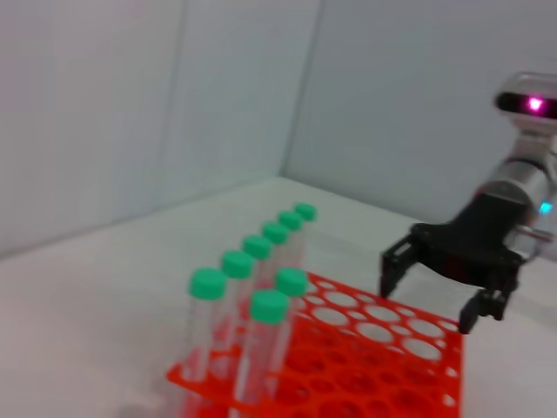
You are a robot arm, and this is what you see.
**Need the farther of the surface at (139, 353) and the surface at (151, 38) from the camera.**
the surface at (151, 38)

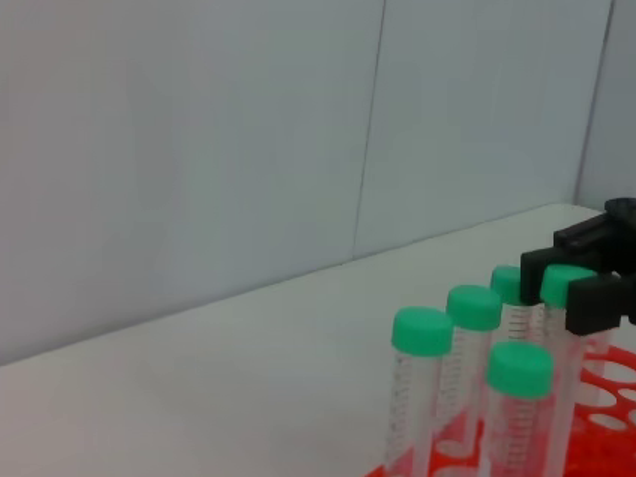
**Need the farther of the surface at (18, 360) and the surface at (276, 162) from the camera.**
the surface at (276, 162)

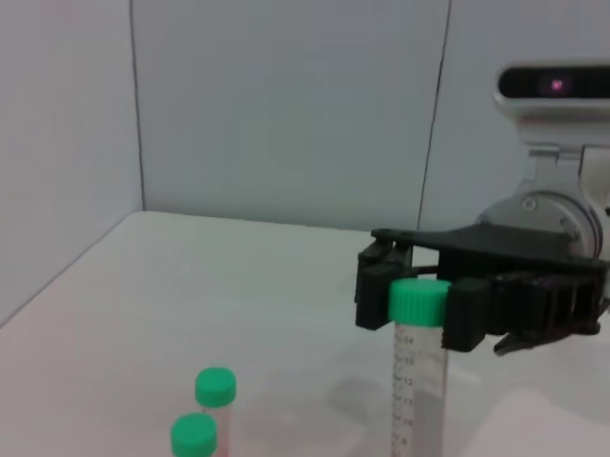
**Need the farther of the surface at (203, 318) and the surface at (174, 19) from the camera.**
the surface at (174, 19)

